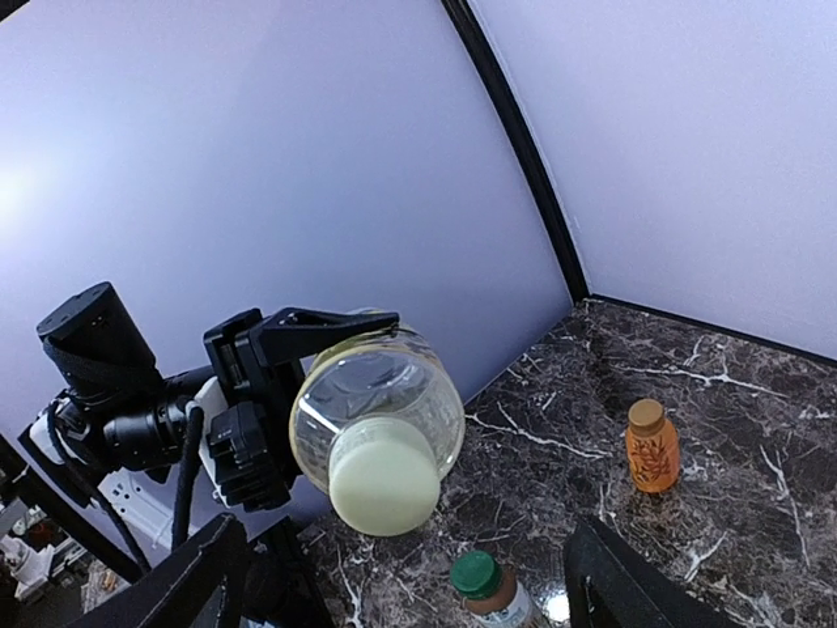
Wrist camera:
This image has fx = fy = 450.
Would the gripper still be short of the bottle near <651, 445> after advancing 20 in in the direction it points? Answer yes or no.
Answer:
no
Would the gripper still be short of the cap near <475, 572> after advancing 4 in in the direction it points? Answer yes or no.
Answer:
yes
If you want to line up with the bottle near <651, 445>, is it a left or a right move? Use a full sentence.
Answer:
To reach the bottle near <651, 445>, the hand has to go right.
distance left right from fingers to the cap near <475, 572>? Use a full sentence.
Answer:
Taken left-right from the claw, the cap near <475, 572> is located 54 mm right.
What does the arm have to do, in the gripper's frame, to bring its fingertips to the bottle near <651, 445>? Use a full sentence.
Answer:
Move the gripper 260 mm right, 217 mm down and 254 mm forward.
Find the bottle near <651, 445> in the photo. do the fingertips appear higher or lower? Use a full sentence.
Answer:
The fingertips are lower in the photo.
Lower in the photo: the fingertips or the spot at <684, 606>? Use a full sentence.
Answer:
In the photo, the spot at <684, 606> appears lower than the fingertips.
